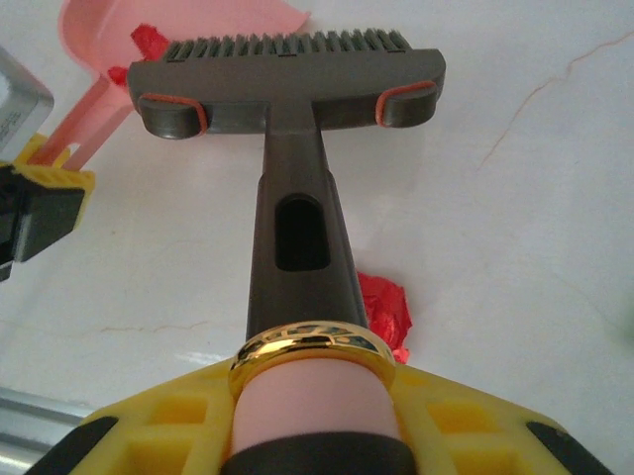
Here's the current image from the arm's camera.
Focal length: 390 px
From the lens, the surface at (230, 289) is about 29.0 cm away.
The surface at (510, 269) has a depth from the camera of 24.9 cm.
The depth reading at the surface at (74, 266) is 32.0 cm.
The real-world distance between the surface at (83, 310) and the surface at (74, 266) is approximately 3.7 cm.
